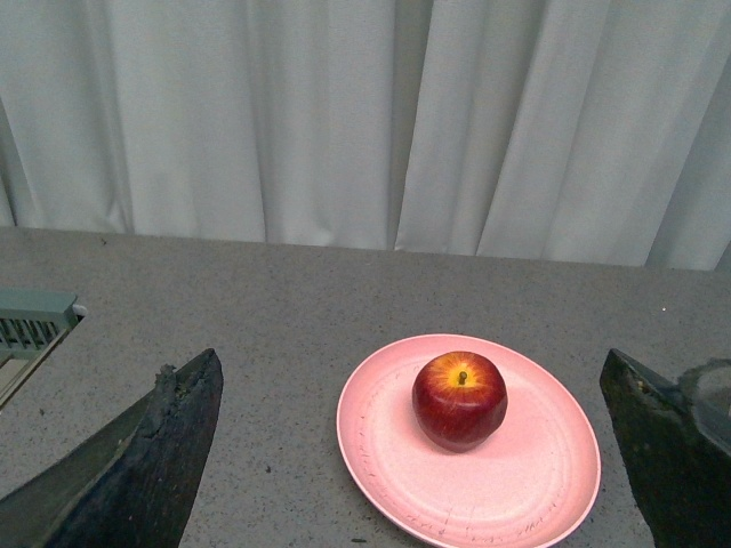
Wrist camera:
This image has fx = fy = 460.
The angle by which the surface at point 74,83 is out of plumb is 1 deg.
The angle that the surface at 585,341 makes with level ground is 0 deg.
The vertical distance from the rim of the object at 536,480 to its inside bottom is 2 cm.
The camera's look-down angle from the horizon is 32 deg.
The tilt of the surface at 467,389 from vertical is 79 deg.
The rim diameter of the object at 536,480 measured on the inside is 20 cm.
